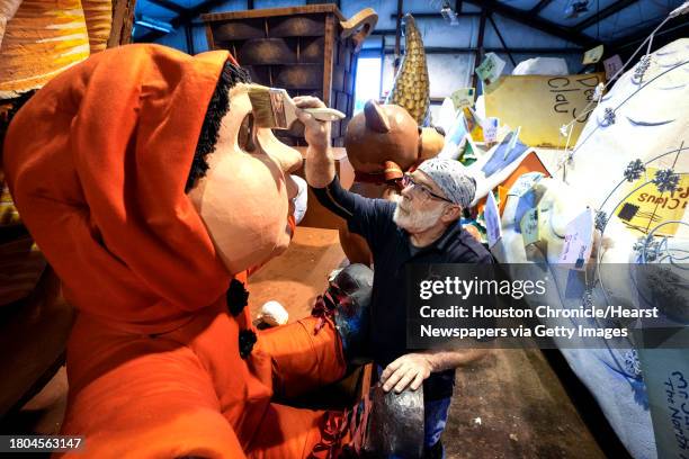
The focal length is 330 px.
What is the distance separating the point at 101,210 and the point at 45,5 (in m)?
0.47

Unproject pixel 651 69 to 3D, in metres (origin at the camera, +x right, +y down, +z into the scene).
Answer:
(1.19, -0.62, 1.29)

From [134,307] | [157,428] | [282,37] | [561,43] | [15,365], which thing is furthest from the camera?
[561,43]

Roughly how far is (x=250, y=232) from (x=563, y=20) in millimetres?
7397

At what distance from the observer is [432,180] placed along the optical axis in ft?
3.07

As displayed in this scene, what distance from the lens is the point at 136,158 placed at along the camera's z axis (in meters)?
0.43

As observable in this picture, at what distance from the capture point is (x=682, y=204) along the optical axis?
919 mm

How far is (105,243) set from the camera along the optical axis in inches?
17.8

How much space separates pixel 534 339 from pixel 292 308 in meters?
1.10

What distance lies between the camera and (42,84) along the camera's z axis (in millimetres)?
575

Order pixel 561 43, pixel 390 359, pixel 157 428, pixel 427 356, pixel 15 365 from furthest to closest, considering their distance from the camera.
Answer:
pixel 561 43, pixel 390 359, pixel 427 356, pixel 15 365, pixel 157 428

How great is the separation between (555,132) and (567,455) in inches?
79.8

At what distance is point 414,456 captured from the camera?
1.99 ft

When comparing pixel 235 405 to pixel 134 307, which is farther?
pixel 235 405

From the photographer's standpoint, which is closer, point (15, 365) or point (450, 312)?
point (15, 365)

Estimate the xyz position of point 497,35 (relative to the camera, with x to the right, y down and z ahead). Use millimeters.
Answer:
(2914, -3710, 6355)

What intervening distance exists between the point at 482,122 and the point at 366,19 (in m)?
1.17

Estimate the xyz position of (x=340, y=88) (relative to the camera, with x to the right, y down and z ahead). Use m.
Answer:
(-0.03, -1.07, 2.52)

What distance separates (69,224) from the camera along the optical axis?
438 millimetres

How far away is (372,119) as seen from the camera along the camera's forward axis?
4.42 feet

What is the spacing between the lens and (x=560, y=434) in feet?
3.98

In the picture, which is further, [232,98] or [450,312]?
[450,312]

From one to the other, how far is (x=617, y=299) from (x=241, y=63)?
2.52 meters
